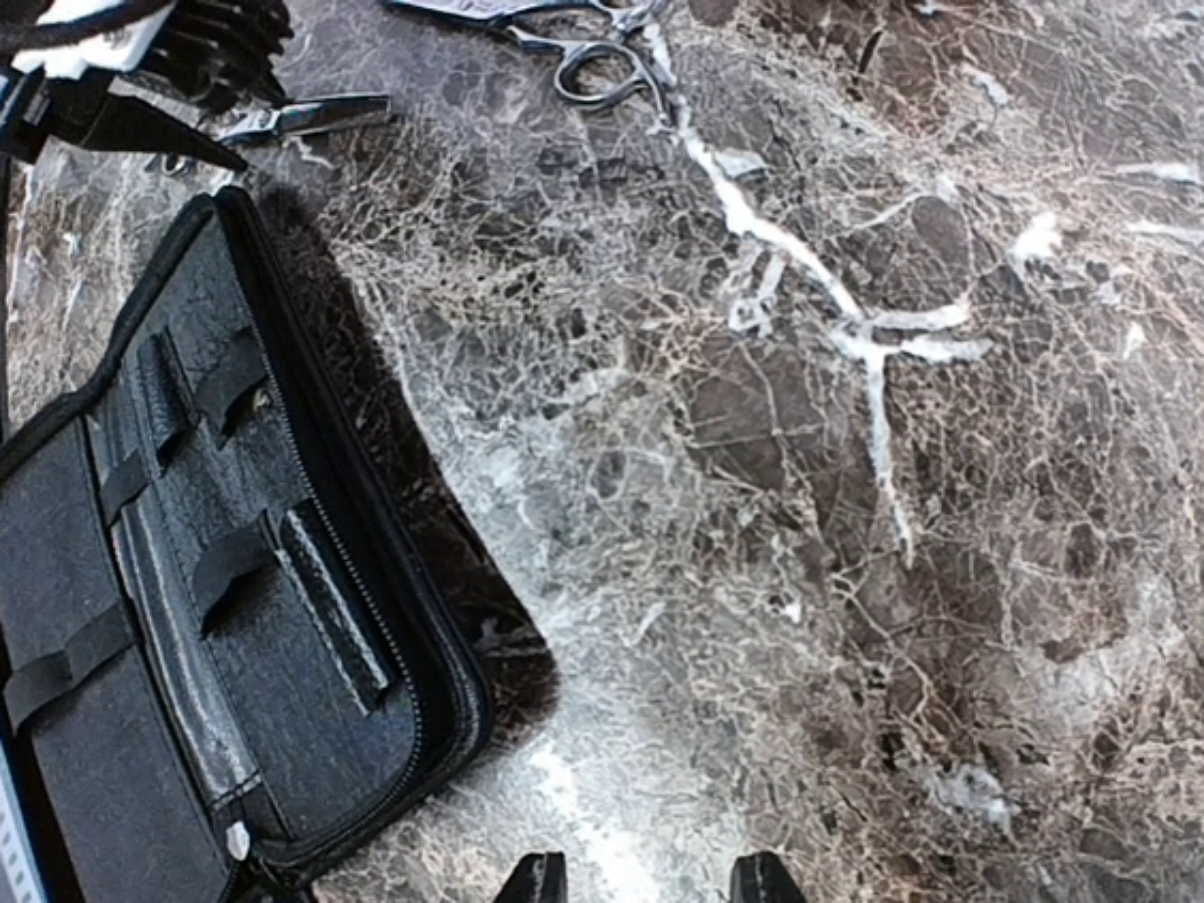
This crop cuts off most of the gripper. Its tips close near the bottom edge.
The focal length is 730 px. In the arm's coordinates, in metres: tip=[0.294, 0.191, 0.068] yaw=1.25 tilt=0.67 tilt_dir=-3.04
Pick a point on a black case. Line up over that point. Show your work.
Black case: pixel (235, 677)
Spot straight below the gripper: (734, 797)
Error right in the image ~ -0.144 m
Error up in the image ~ 0.019 m
Image right, in the arm's axes = (cos(yaw), sin(yaw)) = (cos(1.25), sin(1.25)) = (0.315, 0.949)
Image up, in the arm's axes = (-sin(yaw), cos(yaw)) = (-0.949, 0.315)
Move = error right * image right + error up * image up = -0.144 * (0.315, 0.949) + 0.019 * (-0.949, 0.315) = (-0.063, -0.131) m
Target = tip + move = (0.294, 0.191) + (-0.063, -0.131) = (0.231, 0.060) m
Distance to move = sqrt((-0.063)**2 + (-0.131)**2) = 0.145 m
Lined up before moving (within 0.02 m)? 0.145 >= 0.02, so no
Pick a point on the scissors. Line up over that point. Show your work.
Scissors: pixel (317, 116)
Spot straight below the gripper: (734, 797)
Error right in the image ~ -0.141 m
Error up in the image ~ 0.213 m
Image right, in the arm's axes = (cos(yaw), sin(yaw)) = (cos(1.25), sin(1.25)) = (0.315, 0.949)
Image up, in the arm's axes = (-sin(yaw), cos(yaw)) = (-0.949, 0.315)
Move = error right * image right + error up * image up = -0.141 * (0.315, 0.949) + 0.213 * (-0.949, 0.315) = (-0.247, -0.067) m
Target = tip + move = (0.294, 0.191) + (-0.247, -0.067) = (0.047, 0.124) m
Distance to move = sqrt((-0.247)**2 + (-0.067)**2) = 0.256 m
Lined up before moving (within 0.02 m)? 0.256 >= 0.02, so no
